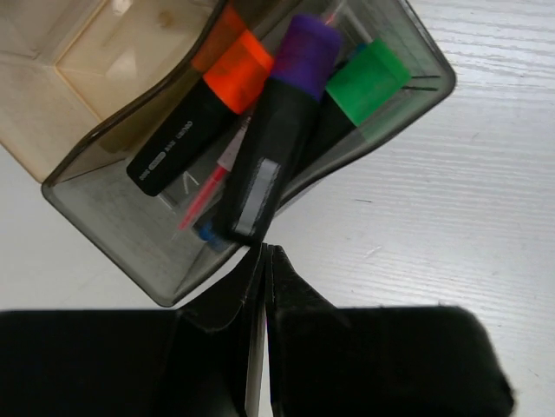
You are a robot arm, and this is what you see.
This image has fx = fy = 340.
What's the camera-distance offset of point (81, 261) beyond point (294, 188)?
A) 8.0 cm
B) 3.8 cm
A
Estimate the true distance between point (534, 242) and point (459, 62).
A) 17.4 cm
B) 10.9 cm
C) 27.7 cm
B
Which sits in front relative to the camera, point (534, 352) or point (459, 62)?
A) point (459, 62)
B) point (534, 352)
A
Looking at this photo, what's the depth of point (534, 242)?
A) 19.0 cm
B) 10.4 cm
A
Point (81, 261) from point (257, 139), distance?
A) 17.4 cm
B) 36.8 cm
A
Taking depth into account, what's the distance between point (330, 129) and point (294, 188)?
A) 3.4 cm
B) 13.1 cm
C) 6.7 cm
A
